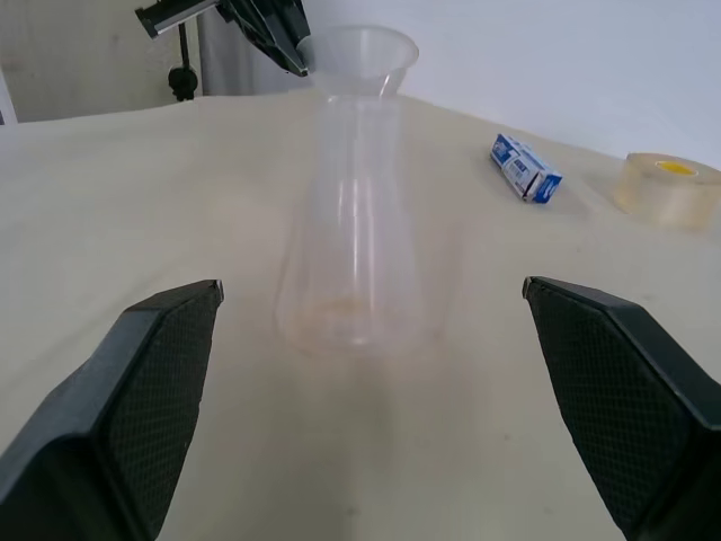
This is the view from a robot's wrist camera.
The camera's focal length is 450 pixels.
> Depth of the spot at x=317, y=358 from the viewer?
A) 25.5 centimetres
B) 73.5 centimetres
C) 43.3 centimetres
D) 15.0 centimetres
A
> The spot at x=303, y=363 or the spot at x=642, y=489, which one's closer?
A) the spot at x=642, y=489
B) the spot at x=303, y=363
A
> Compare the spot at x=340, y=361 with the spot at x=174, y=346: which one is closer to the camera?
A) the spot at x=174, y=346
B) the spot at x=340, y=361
A
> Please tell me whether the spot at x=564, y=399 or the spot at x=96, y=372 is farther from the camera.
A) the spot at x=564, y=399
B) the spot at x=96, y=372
A
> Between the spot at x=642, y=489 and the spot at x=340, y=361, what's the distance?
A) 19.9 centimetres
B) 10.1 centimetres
A
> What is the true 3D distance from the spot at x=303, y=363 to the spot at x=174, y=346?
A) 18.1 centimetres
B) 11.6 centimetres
A
